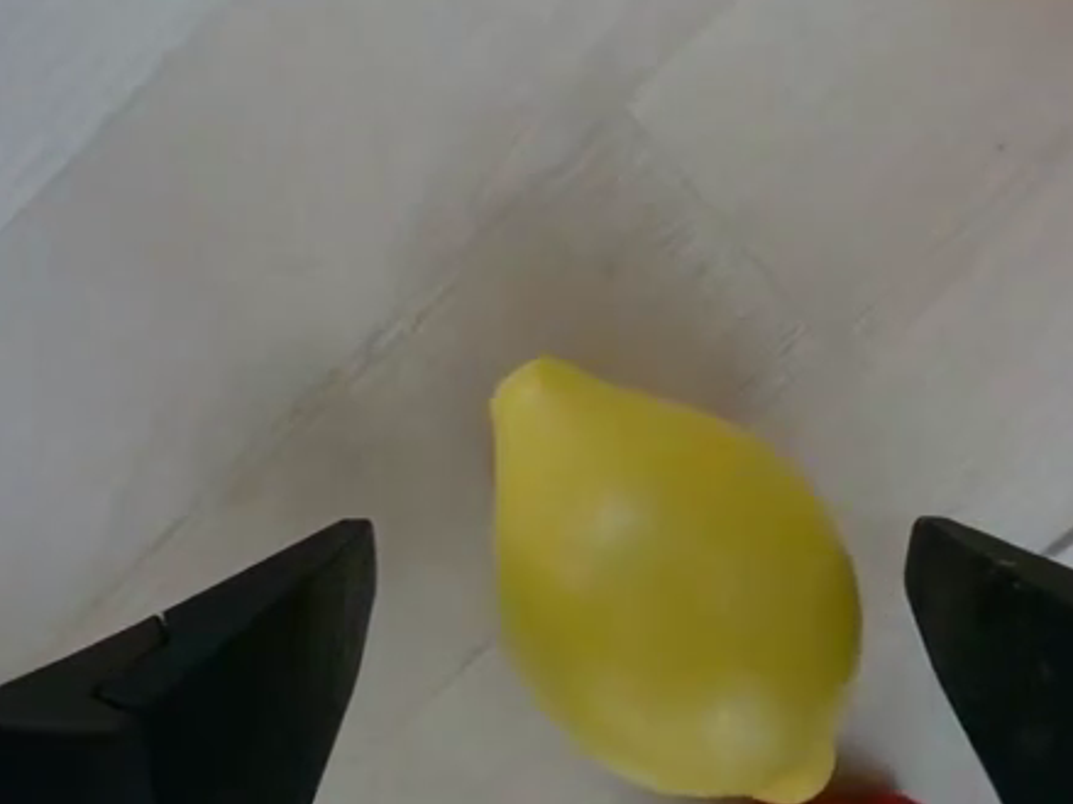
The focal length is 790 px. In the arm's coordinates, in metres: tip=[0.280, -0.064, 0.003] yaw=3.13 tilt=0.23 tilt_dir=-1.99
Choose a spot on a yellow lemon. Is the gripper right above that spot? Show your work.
Yellow lemon: at (673, 565)
Going straight down, the gripper lands at: (620, 554)
Error right in the image ≈ 0.001 m
Error up in the image ≈ 0.007 m
Image right, in the arm's axes = (cos(yaw), sin(yaw)) = (cos(3.13), sin(3.13)) = (-1.000, 0.012)
Image up, in the arm's axes = (-sin(yaw), cos(yaw)) = (-0.012, -1.000)
Move = error right × image right + error up × image up = 0.001 × (-1.000, 0.012) + 0.007 × (-0.012, -1.000) = (-0.001, -0.007) m
Goal = tip + move = (0.280, -0.064) + (-0.001, -0.007) = (0.279, -0.071) m
Length of the move = √((-0.001)² + (-0.007)²) = 0.007 m
Lined up (within 0.02 m)? 0.007 < 0.02, so yes
